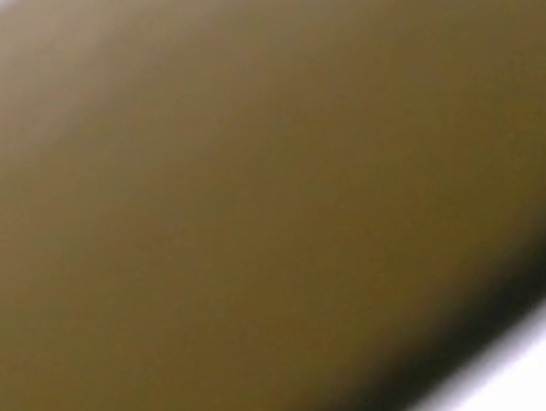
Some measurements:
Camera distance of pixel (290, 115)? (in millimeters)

170 mm

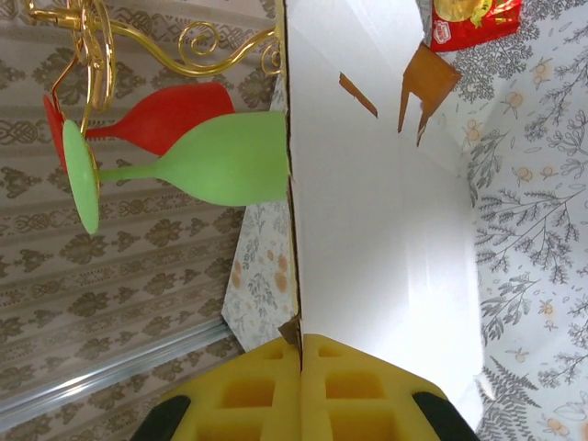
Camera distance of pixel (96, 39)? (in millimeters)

261 mm

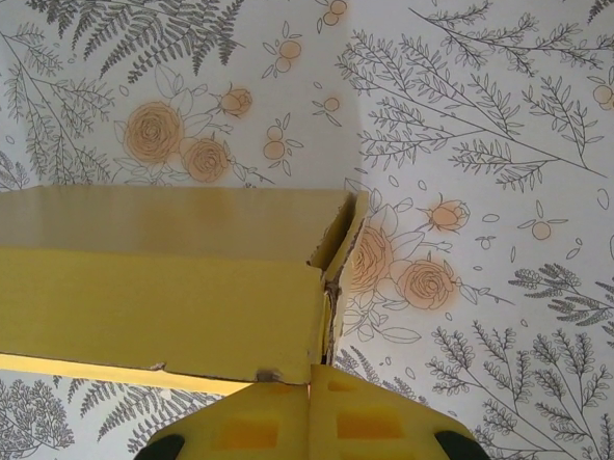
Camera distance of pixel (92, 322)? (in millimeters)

89 mm

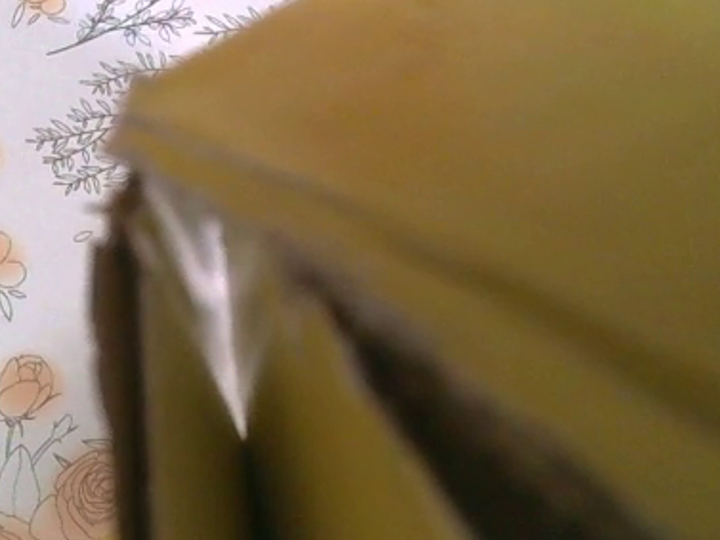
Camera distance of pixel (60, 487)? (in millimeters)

213 mm

